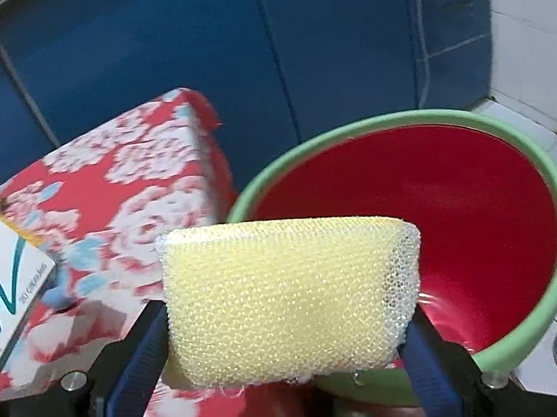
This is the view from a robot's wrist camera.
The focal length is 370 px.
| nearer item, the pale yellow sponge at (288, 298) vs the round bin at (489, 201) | The pale yellow sponge |
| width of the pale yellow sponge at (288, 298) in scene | 5 cm |
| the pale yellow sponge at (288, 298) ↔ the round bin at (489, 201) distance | 27 cm |
